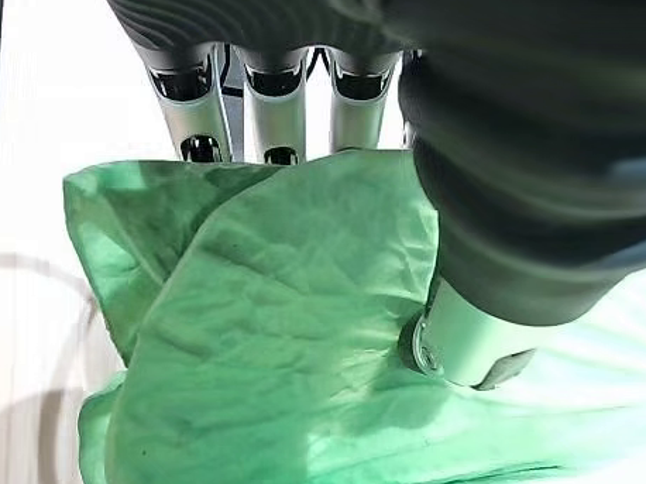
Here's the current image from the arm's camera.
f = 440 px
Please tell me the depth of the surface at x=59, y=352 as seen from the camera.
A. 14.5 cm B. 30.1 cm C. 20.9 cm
A
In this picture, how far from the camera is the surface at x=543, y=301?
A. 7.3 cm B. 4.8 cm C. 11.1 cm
A
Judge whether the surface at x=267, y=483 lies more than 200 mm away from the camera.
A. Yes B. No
B
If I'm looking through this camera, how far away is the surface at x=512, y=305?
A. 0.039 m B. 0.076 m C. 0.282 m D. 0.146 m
B
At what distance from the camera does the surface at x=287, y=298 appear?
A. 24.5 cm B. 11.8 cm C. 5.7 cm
B
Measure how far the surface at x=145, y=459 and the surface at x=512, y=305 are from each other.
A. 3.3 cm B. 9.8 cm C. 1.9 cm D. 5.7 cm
B
